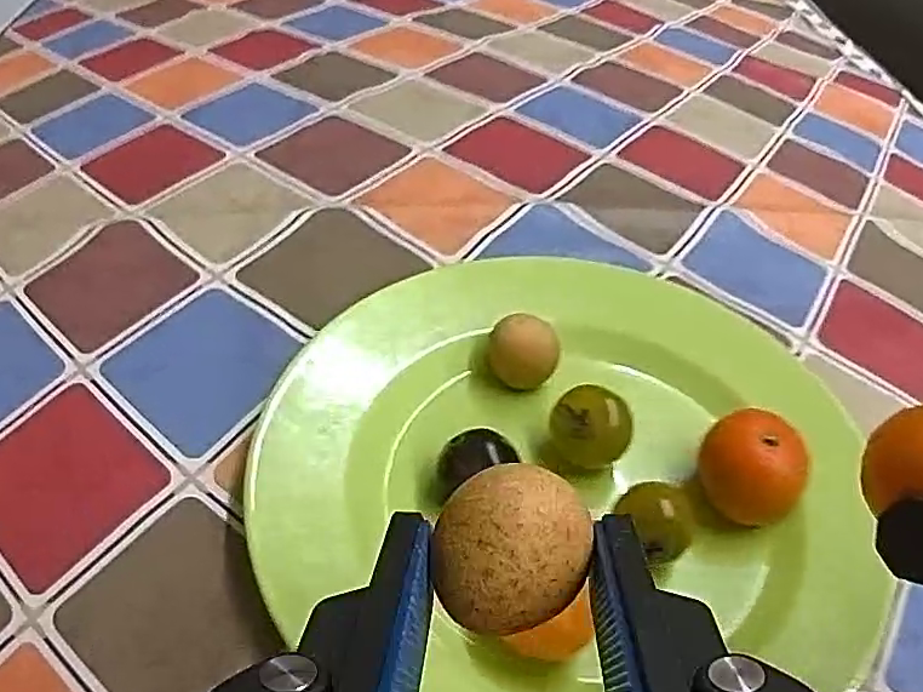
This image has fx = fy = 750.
Could you work out the distance between the green plate @ 360,417 and the smaller orange @ 750,465, in centimetres? No need to be exact. Say it as you would aloud.
Thirteen centimetres

What's the depth of the smaller orange @ 750,465 in this frame, in centimetres? No need to be exact. Say it as you would aloud.
Twenty-three centimetres

Does the tan speckled round fruit @ 515,531 stretch wider than 4 centimetres?
Nope

